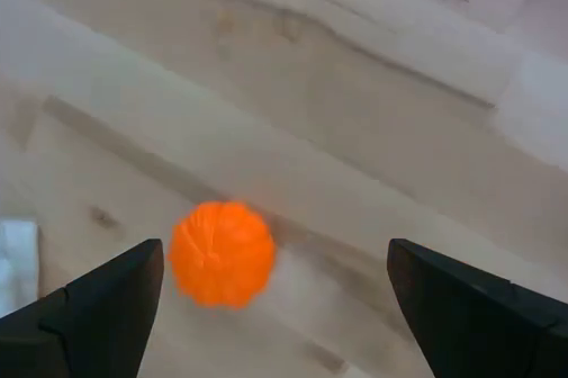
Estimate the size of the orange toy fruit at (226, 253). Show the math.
Real size ~ 4.8 cm
Endpoints: (170, 250), (273, 257)
Size in the image = sqrt((273 - 170)**2 + (257 - 250)**2) = 103 px
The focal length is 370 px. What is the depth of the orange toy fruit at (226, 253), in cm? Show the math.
Distance = focal length * real size / size in the image = 370 * 4.8 / 103 = 17.2 cm
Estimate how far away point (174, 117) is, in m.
0.202
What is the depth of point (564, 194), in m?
0.168
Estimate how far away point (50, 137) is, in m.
0.216
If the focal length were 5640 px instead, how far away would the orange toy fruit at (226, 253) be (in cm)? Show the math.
Distance = focal length * real size / size in the image = 5640 * 4.8 / 103 = 262.8 cm
